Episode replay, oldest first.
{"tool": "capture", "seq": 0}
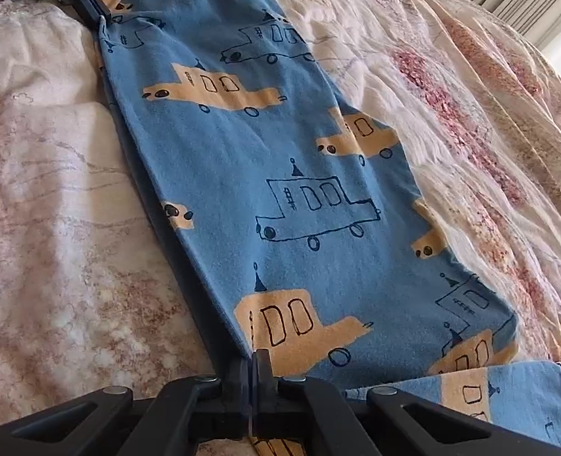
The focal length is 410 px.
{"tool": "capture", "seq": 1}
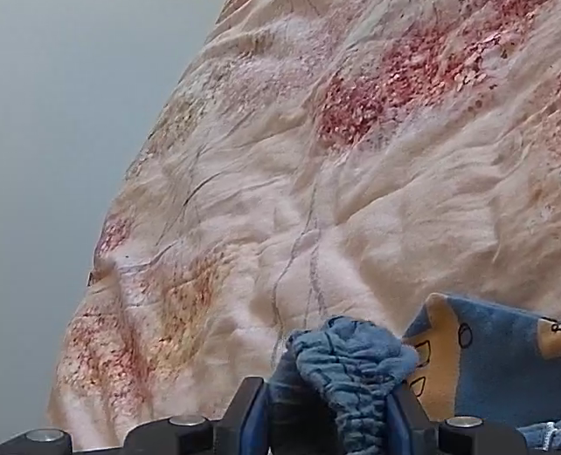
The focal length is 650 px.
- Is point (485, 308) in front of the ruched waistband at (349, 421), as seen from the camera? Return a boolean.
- False
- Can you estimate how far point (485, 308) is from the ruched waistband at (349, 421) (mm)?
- 155 millimetres
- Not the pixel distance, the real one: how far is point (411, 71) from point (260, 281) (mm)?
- 180 millimetres
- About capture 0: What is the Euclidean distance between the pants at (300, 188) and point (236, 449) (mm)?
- 157 millimetres
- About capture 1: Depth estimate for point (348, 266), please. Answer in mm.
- 382 millimetres
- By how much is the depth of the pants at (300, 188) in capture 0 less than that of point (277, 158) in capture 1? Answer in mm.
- 297 millimetres
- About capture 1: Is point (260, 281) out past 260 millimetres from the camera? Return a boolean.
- True
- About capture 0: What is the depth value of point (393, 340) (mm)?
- 199 millimetres
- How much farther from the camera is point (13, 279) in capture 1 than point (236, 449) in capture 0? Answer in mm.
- 1473 millimetres
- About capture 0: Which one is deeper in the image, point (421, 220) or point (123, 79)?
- Point (421, 220)
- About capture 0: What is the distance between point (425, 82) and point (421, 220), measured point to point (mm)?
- 292 millimetres
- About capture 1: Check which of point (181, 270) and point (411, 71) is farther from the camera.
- Point (181, 270)
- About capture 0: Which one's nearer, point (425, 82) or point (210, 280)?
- Point (210, 280)
